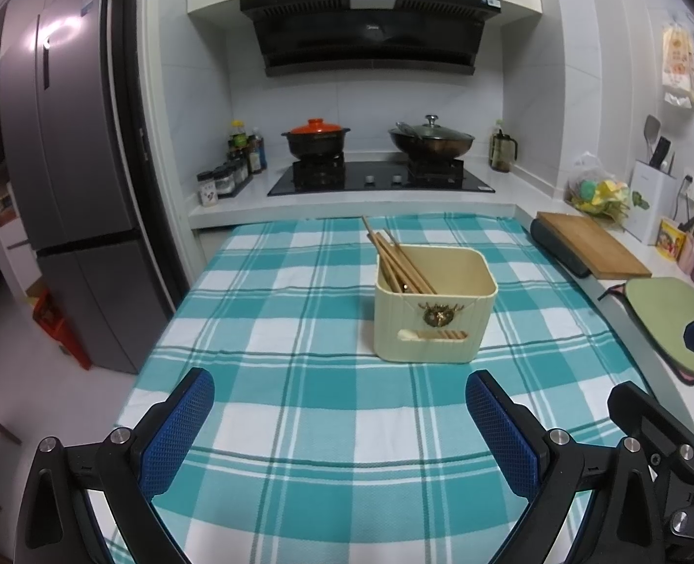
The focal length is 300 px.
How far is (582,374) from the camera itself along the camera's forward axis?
1.158 ft

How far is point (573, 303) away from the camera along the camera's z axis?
493 mm

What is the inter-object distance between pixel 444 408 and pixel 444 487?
0.109m

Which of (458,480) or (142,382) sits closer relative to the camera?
(458,480)

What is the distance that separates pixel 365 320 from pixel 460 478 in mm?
295

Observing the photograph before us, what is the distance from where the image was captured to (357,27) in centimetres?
82.2

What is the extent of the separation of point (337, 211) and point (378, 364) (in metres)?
0.527

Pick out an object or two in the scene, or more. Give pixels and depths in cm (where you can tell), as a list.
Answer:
- wok (430, 140): 87.8 cm
- red-lidded pot (315, 138): 93.1 cm
- teal checked tablecloth (301, 416): 35.1 cm
- cream utensil box (432, 304): 35.3 cm
- fridge (72, 206)

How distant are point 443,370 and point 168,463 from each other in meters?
0.394

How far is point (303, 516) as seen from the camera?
0.791ft

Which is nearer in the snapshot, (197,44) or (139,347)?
(197,44)

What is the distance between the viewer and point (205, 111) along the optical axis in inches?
35.05

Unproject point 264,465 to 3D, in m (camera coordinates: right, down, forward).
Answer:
(-0.094, 0.211, 0.292)

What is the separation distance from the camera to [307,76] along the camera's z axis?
1076mm

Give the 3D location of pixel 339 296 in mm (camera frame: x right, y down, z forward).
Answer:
(-14, 26, 555)

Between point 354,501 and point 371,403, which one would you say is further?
point 371,403

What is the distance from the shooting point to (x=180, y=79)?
0.686 meters

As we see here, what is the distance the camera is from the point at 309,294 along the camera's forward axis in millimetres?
562
